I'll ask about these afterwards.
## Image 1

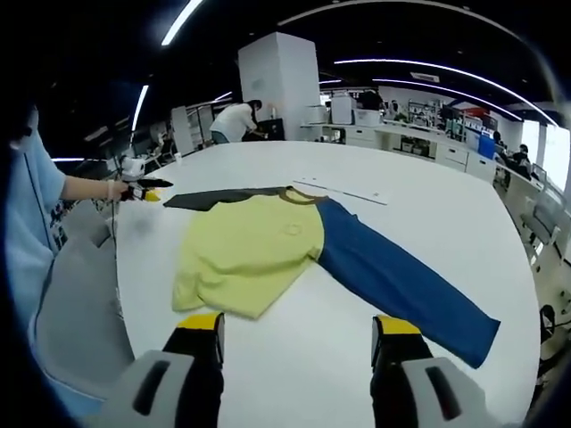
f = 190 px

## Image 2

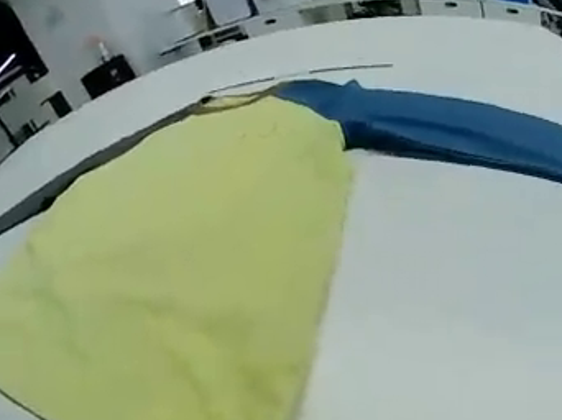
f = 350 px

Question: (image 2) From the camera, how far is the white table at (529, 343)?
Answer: Roughly 11.0cm from the viewpoint.

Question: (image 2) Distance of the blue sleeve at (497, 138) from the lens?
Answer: 23.3cm.

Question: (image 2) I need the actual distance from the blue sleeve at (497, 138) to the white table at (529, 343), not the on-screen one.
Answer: Estimated: 17.9cm.

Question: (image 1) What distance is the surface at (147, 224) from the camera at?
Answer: The depth is 46.9cm.

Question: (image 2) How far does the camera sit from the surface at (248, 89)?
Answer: Depth: 49.4cm.

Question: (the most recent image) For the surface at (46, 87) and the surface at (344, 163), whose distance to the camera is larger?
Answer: The surface at (46, 87) sits farther back.

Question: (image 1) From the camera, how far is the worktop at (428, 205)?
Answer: It's 40.1cm away.

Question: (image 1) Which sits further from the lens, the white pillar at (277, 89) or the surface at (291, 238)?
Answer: the white pillar at (277, 89)

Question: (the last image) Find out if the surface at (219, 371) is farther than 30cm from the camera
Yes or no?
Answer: No.

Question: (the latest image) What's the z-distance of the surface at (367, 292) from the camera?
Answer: 15.3cm or so.

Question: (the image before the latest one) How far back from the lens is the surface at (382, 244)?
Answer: Depth: 30.2cm.

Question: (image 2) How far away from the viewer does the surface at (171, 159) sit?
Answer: 34.6cm or so.

